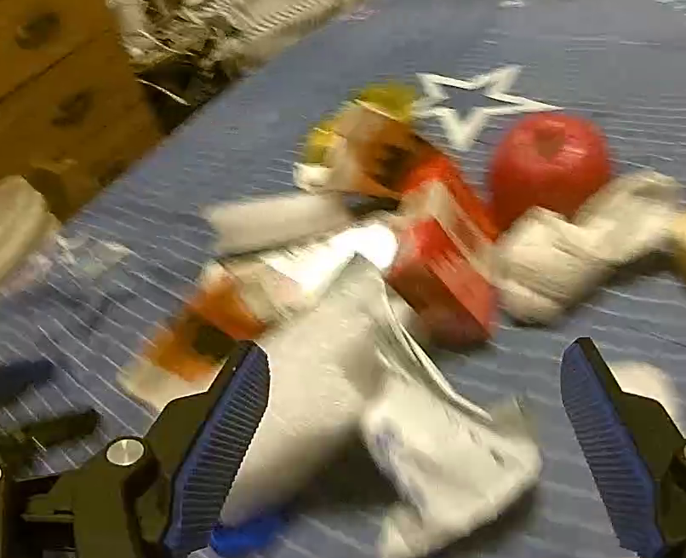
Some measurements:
Q1. From the camera, how far is the surface at column 682, row 48 in millimeters?
A1. 382 millimeters.

Q2. How far from the surface at column 411, row 394 is the surface at column 256, row 36 in millimeters?
A2. 1173 millimeters.

Q3. What depth would a depth sensor at the camera report for the surface at column 531, row 462 in millimeters?
A3. 161 millimeters.

